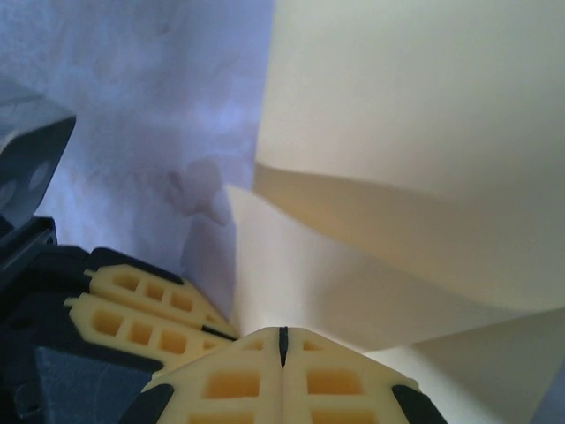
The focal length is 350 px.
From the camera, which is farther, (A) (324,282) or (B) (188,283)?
(B) (188,283)

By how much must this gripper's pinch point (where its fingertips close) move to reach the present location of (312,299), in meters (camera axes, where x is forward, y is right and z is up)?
(0.024, 0.010, 0.007)

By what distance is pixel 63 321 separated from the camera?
10.7cm

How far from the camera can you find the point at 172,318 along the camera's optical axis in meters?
0.135

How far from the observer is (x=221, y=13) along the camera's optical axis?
135 mm

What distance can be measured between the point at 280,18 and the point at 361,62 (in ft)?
0.122

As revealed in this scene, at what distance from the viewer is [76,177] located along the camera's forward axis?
0.247 metres

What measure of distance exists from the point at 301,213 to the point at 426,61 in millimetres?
57

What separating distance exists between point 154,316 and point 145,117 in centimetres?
10.4

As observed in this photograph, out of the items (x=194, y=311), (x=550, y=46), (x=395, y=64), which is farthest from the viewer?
(x=194, y=311)

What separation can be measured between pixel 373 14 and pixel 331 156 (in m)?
0.041

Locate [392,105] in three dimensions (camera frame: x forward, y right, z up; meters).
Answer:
(0.094, 0.030, 0.030)

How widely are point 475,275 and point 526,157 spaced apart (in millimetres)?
29

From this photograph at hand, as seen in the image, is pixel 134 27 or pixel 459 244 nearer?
pixel 459 244

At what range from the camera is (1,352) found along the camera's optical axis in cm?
9.9

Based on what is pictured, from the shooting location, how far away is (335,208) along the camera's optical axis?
0.357ft

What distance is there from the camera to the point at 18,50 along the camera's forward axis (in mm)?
314

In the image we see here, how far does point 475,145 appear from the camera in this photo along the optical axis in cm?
8.2

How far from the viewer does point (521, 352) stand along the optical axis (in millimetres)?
80

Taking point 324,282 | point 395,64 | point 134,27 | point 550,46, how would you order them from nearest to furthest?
point 550,46
point 395,64
point 324,282
point 134,27

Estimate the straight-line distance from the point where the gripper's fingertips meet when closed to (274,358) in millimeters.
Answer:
21

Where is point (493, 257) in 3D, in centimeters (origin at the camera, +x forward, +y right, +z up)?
(8.1, 5.0, -1.0)

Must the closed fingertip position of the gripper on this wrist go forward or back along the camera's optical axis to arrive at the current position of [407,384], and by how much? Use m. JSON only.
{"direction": "back", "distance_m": 0.030}

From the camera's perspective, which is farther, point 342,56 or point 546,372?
point 342,56

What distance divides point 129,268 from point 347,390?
0.106m

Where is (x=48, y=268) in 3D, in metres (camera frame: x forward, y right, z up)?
(0.123, -0.084, -0.019)

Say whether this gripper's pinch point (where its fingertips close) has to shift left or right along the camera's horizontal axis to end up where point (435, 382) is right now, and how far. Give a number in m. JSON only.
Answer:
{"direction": "right", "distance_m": 0.041}
